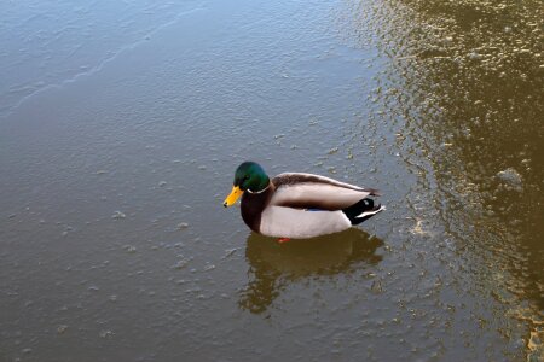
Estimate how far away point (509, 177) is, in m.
5.623
